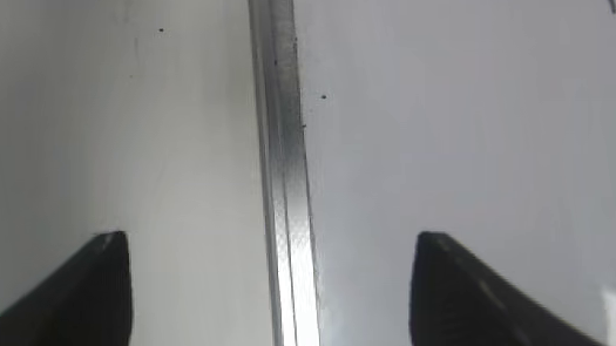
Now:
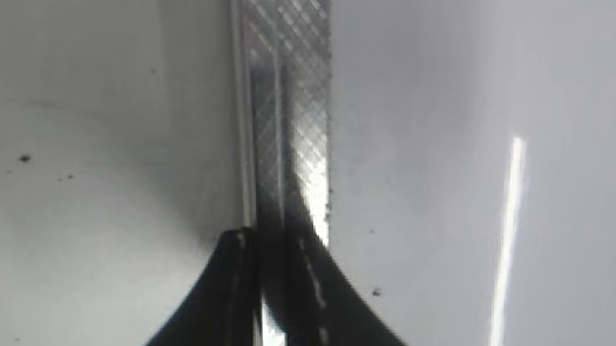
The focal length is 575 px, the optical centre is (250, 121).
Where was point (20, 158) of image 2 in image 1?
[159, 28]
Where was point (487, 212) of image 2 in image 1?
[377, 68]
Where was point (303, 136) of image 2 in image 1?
[280, 20]
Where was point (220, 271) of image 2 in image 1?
on the gripper
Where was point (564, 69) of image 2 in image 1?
out of view
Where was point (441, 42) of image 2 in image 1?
out of view
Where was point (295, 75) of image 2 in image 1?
out of view
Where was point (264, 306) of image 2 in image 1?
[264, 102]
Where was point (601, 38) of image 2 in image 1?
out of view
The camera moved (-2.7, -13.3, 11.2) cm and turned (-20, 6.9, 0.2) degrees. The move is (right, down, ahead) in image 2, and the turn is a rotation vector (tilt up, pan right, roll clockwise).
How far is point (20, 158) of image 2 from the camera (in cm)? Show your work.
In image 1: (159, 28)
Lens distortion: small
Corrected for the turn = (159, 28) rotated by (20, -6.9, -0.2) degrees = (67, -206)
Parallax in y = -206 - 158 = -364 px
Pixels from centre = -206 - 121 = -327 px
Depth = (focal length · move down - pixels from centre · move ahead) / parallax = (575 · (-13.3) - (-327) · 11.2) / (-364) = (-7647.5 - (-3662.4)) / (-364) = -3985.1 / (-364) = 10.9 cm
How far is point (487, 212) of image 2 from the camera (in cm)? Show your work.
In image 1: (377, 68)
Lens distortion: small
Corrected for the turn = (377, 68) rotated by (20, -6.9, -0.2) degrees = (314, -148)
Parallax in y = -148 - 212 = -360 px
Pixels from centre = -148 - 121 = -269 px
Depth = (focal length · move down - pixels from centre · move ahead) / parallax = (575 · (-13.3) - (-269) · 11.2) / (-360) = (-7647.5 - (-3012.8)) / (-360) = -4634.7 / (-360) = 12.9 cm
